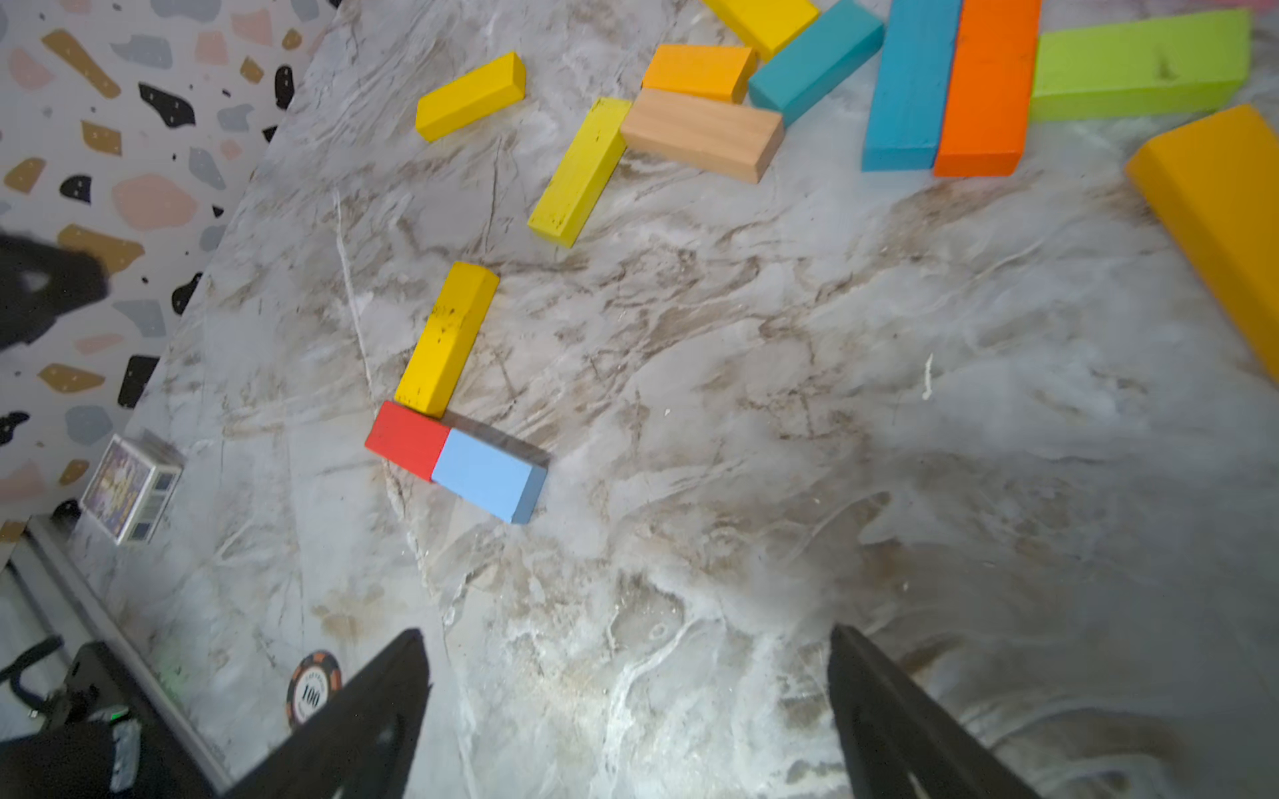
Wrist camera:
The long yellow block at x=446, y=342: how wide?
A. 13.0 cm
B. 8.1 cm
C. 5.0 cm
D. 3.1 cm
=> D
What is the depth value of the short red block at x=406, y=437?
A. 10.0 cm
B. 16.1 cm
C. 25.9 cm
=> C
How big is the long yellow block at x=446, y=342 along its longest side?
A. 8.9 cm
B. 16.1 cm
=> A
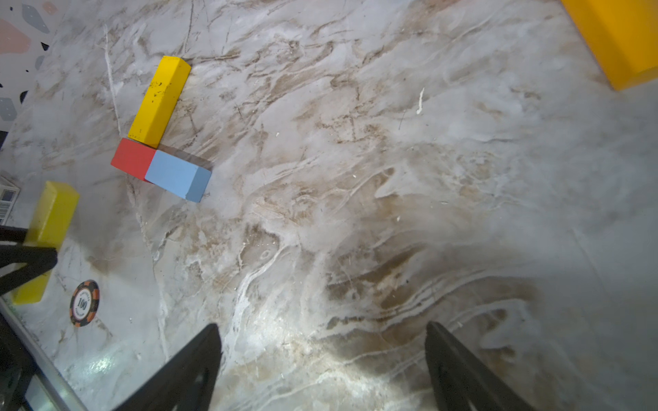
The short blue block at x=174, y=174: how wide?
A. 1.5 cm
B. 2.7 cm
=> B
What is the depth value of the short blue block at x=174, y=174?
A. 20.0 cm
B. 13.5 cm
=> A
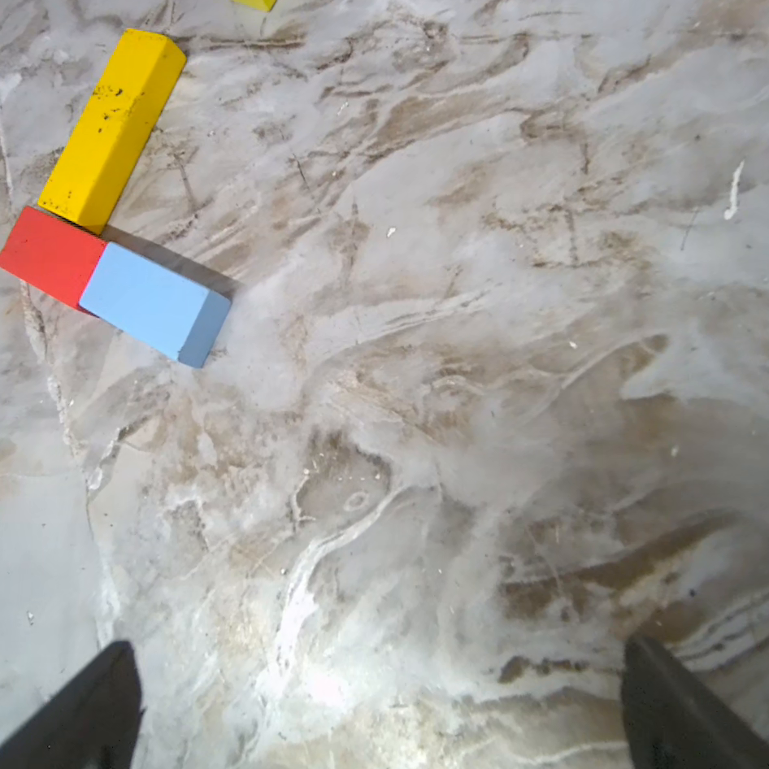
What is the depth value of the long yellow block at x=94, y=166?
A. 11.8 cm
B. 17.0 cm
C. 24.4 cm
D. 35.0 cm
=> C
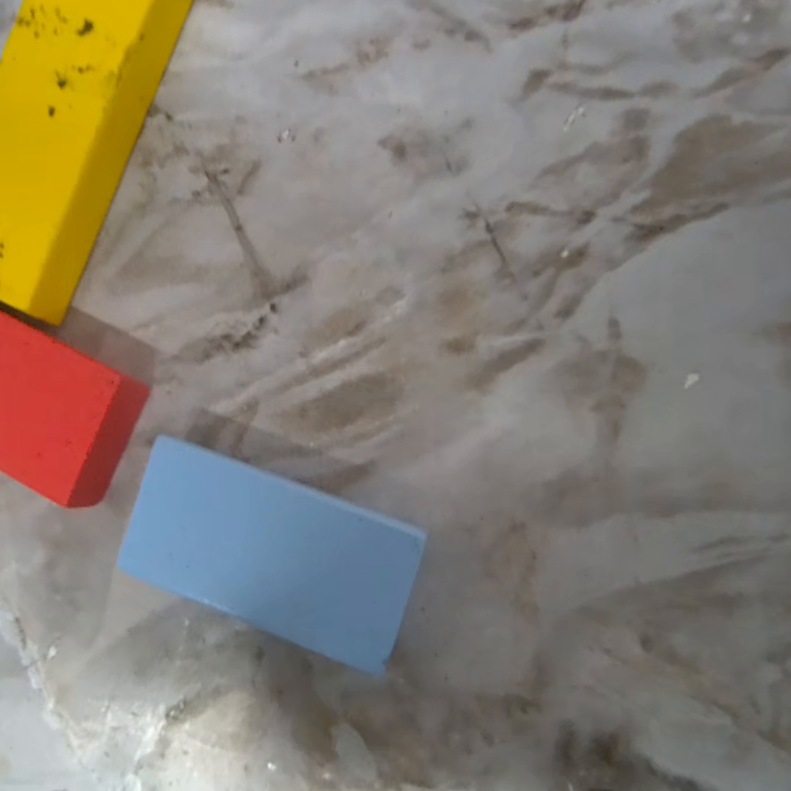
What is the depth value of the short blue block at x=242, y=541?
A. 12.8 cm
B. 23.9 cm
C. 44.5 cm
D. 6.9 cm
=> A
